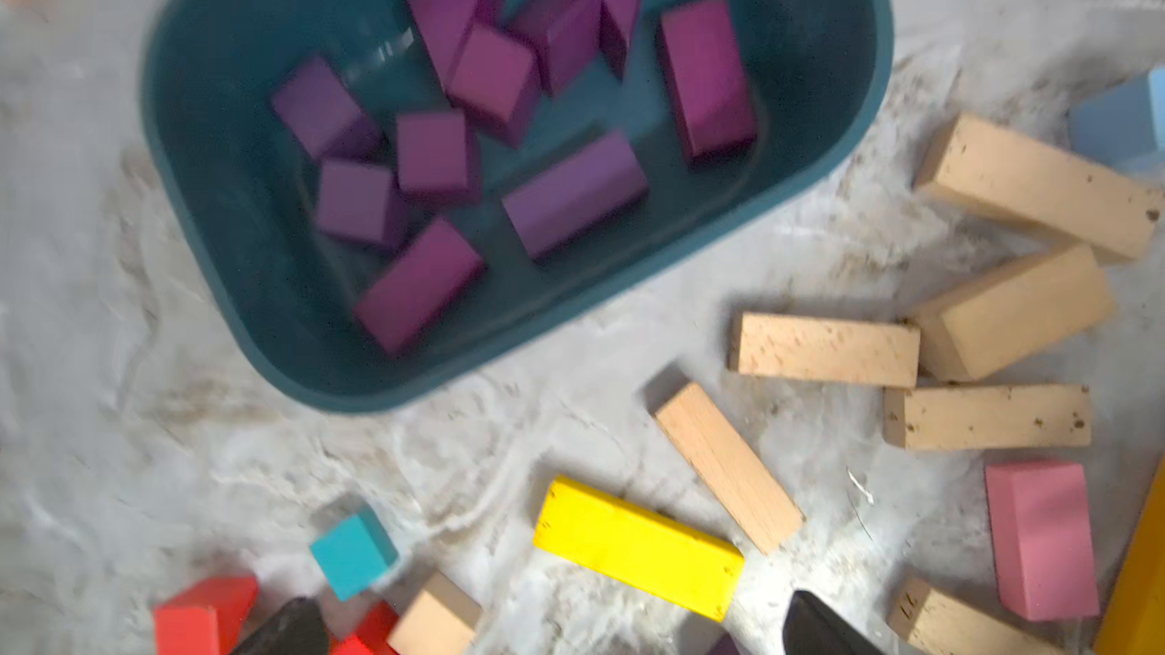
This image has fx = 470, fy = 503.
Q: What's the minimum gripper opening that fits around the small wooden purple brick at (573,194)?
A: 0.028 m
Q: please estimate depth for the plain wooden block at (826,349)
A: About 0.206 m.
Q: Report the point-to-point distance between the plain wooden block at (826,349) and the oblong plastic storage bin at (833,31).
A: approx 0.116 m
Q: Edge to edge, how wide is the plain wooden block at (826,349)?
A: 0.026 m or so.
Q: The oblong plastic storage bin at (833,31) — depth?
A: Estimated at 0.174 m.
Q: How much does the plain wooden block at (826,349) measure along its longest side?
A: Roughly 0.080 m.
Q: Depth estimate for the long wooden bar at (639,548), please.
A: Its depth is about 0.210 m.
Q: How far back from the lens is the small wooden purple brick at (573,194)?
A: Estimated at 0.204 m.
